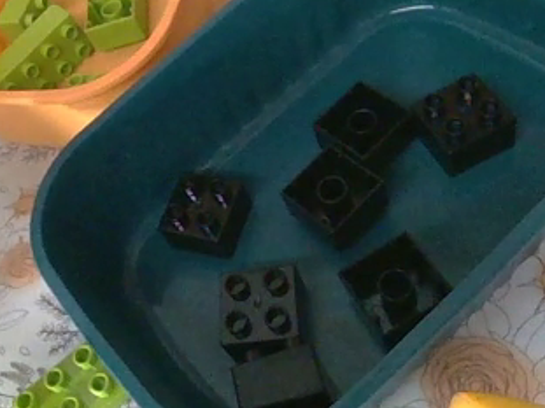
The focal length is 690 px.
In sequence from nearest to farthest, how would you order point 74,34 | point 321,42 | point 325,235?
point 325,235, point 321,42, point 74,34

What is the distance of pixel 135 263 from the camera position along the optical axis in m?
0.322

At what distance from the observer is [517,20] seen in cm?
32.7

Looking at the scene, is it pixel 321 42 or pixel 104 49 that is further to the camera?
pixel 104 49

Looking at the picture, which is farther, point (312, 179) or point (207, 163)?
point (207, 163)

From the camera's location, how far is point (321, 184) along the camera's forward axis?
29.8 centimetres

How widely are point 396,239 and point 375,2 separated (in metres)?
0.142

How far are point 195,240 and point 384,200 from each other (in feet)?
0.277

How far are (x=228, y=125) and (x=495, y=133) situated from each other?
0.121 metres

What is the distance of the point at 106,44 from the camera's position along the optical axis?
0.395 meters

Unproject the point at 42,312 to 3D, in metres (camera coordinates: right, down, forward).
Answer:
(-0.112, 0.053, 0.326)

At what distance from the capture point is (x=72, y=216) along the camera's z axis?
0.290 m

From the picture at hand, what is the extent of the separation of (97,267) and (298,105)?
0.421 feet

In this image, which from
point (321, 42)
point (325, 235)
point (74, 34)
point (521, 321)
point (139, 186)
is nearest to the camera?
point (521, 321)

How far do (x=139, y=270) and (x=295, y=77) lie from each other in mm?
124

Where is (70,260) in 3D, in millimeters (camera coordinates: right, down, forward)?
(-84, 23, 279)

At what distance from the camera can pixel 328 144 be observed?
1.039 feet

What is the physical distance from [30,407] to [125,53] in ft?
0.687

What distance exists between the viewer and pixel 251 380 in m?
0.251

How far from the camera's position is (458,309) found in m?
0.215

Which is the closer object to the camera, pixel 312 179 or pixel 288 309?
pixel 288 309

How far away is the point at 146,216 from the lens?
328 millimetres

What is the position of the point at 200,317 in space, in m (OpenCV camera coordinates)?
(-0.032, 0.050, 0.302)
